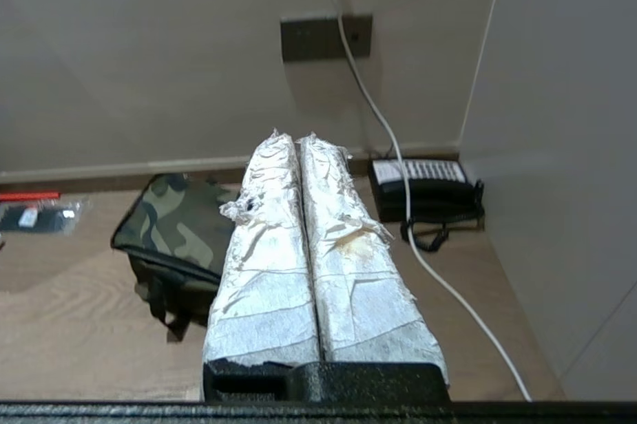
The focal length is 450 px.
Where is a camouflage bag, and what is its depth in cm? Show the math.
Pixel: (172, 233)
Opposite edges: (150, 311), (189, 179)
Span in pixels = √((189 - 150)² + (311 - 179)²) = 138 px
Actual span ≈ 26.1 cm
Distance from the camera = focal length × actual span / span in pixels = 450 × 26.1 / 138 = 85.1 cm
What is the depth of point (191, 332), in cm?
81.7
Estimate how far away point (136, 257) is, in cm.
78.1
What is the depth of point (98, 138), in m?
1.032
